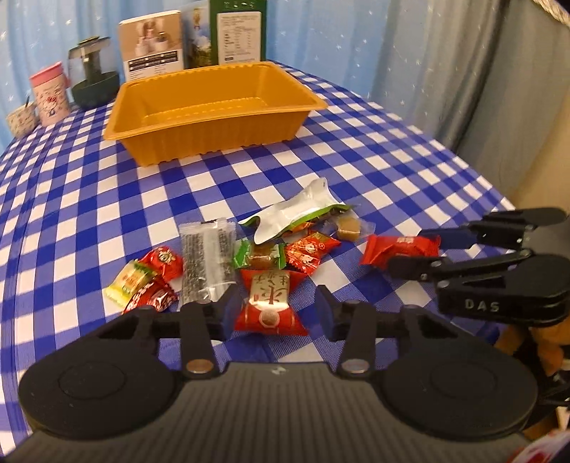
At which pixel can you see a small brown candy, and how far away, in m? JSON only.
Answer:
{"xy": [347, 228], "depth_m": 0.238}

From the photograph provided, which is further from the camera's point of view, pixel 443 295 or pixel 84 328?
pixel 84 328

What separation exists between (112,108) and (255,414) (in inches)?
24.01

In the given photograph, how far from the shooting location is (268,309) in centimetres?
16.0

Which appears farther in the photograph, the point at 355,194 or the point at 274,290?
the point at 355,194

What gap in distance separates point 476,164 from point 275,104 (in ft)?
3.687

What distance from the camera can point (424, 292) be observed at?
0.205m

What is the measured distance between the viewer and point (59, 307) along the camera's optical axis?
167 millimetres

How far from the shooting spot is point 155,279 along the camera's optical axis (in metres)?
0.191

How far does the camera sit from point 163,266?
19.1cm

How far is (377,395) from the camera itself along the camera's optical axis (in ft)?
0.158

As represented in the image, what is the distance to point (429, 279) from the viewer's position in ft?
0.511

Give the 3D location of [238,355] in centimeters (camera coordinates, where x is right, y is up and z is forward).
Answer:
(-2.7, -8.9, 16.6)

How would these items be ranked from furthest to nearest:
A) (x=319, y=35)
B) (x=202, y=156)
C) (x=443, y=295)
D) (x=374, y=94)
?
1. (x=374, y=94)
2. (x=319, y=35)
3. (x=202, y=156)
4. (x=443, y=295)

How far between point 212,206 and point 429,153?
0.348 meters

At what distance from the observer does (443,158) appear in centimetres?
36.7

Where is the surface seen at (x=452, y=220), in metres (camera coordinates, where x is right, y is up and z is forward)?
(0.210, 0.006, 0.270)

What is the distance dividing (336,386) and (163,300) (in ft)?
0.514
